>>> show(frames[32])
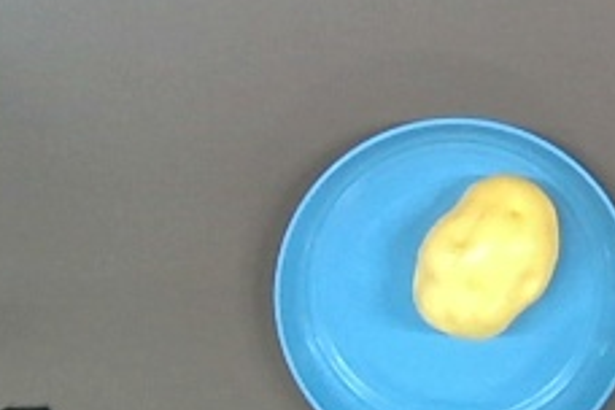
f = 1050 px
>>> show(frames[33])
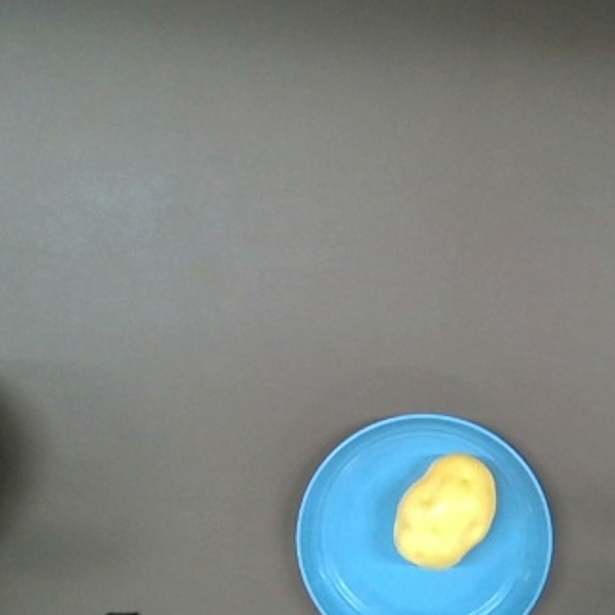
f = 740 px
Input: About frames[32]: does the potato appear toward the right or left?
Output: right
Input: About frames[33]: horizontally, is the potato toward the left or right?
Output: right
